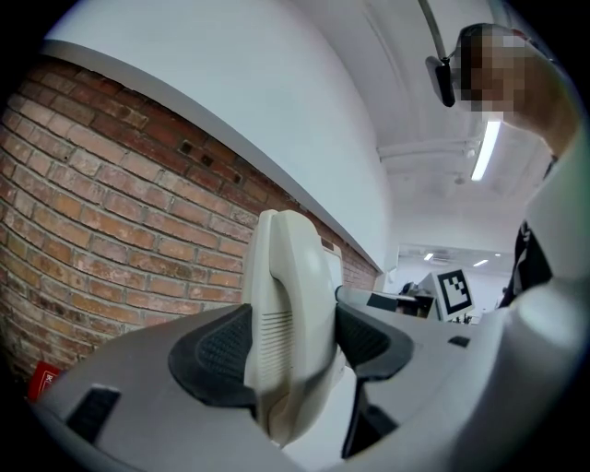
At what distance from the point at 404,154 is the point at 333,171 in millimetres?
1679

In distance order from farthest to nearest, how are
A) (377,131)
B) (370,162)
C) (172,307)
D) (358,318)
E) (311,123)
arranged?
(377,131) → (370,162) → (311,123) → (172,307) → (358,318)

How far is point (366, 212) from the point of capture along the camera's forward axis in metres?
1.149

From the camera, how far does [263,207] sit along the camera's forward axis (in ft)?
1.832

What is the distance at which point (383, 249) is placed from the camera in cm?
208.5

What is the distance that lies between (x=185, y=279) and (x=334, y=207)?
2.309 ft

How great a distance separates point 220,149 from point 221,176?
9.8 centimetres

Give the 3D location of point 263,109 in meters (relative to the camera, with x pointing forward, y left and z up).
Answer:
(0.348, 0.101, 0.408)

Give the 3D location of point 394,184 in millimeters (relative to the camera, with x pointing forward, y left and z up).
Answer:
(2290, -1938, 1008)

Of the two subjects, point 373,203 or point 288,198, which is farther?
point 373,203

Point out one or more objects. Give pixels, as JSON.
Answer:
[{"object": "brick wall", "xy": [111, 240]}, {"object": "handset", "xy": [286, 304]}]

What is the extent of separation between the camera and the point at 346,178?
31.26 inches

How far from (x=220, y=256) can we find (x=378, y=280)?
2.957 meters

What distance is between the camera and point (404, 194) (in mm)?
2391

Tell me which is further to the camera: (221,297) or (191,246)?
(221,297)

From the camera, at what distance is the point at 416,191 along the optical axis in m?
2.164

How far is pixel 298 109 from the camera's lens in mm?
456

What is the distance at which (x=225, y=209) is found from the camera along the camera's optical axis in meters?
0.446
